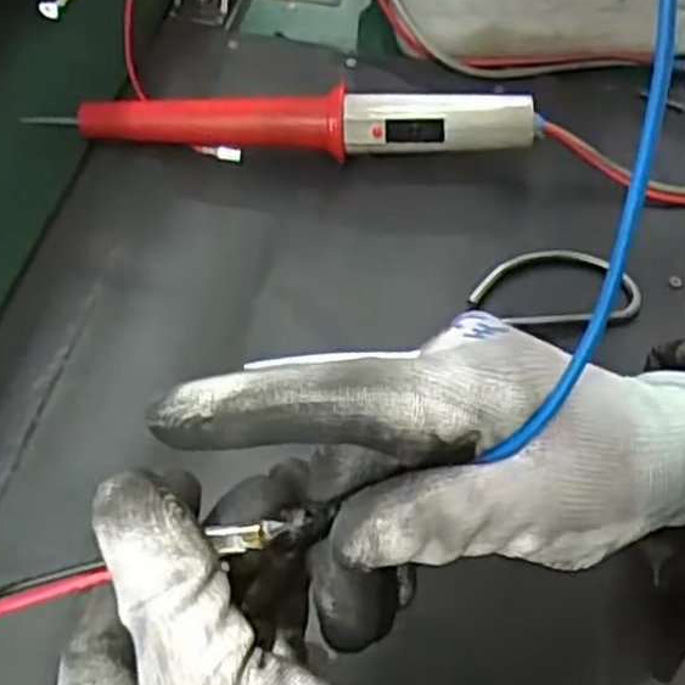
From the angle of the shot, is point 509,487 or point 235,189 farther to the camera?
point 235,189

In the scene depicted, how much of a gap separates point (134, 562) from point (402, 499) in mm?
70

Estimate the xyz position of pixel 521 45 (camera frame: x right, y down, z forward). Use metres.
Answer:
(0.112, -0.185, 0.551)

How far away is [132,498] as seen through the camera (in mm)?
226

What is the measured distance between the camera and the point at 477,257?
47.3 centimetres

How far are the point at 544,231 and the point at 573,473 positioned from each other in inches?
10.59

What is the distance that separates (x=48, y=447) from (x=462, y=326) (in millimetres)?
235

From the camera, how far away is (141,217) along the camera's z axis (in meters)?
0.49

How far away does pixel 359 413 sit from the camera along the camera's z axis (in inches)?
8.96

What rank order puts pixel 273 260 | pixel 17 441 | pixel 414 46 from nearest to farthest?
pixel 17 441 < pixel 273 260 < pixel 414 46

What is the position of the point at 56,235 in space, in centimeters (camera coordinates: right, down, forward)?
(-15.0, -5.6, 48.0)

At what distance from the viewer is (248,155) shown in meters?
0.51

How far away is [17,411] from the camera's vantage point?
425mm

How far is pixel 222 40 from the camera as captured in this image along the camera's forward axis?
579 mm

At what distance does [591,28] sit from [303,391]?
0.41m

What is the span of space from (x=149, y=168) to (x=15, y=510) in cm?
20.6

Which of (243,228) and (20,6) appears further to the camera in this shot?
(20,6)

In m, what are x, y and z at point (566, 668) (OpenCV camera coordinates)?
(0.089, 0.130, 0.348)

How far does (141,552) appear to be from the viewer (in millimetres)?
224

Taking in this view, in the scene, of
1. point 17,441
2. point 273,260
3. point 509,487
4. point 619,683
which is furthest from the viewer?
point 273,260

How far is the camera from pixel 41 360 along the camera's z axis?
44.1cm

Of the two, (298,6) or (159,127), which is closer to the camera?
(159,127)

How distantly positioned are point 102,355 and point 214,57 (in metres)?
0.24
